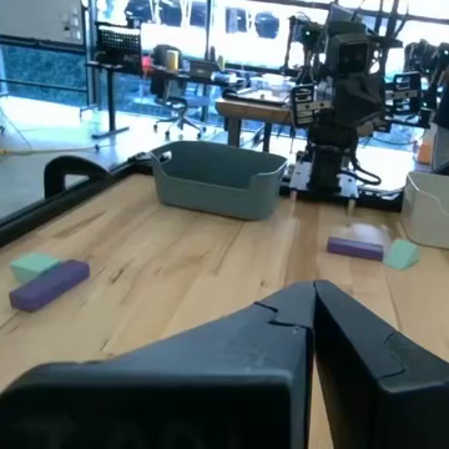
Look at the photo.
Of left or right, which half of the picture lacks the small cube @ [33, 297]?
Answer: right
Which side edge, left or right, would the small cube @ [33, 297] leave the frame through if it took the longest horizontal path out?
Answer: right
